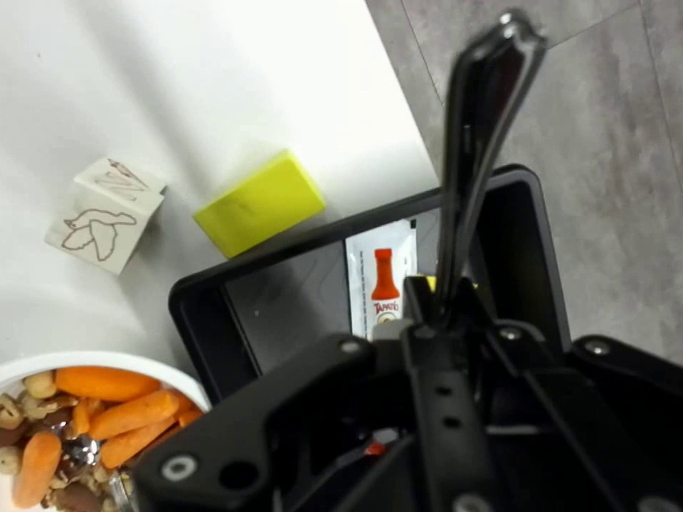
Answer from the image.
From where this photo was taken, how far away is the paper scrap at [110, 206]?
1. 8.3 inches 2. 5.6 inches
1
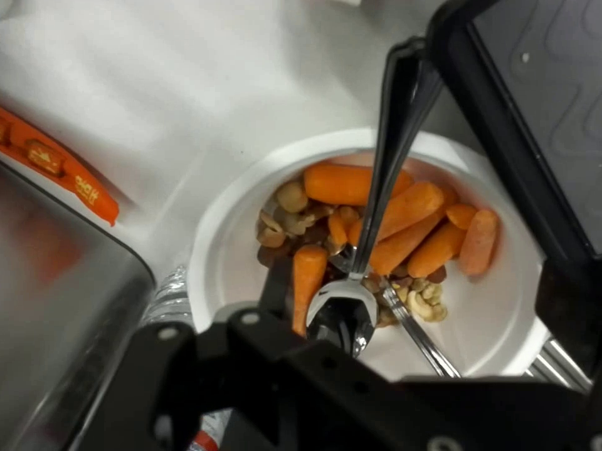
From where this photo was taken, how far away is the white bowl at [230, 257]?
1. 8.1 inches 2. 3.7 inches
1
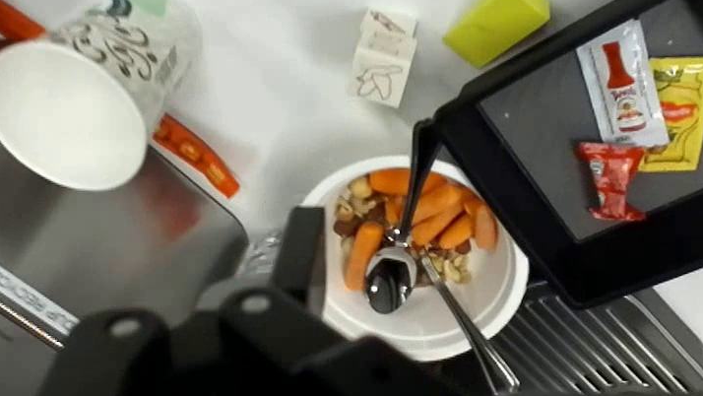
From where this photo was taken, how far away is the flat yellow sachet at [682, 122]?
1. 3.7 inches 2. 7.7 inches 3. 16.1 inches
3
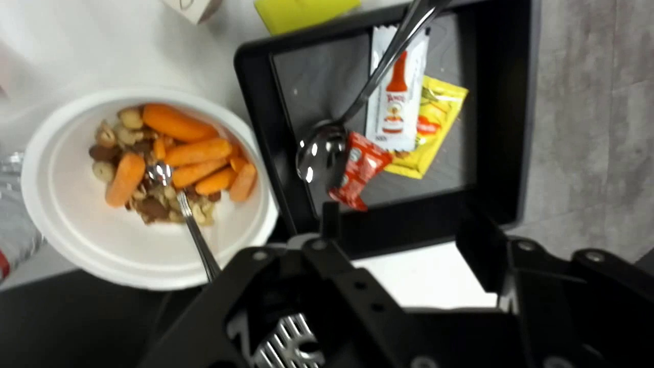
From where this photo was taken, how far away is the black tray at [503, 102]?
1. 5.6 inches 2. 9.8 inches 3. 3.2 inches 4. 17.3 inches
2
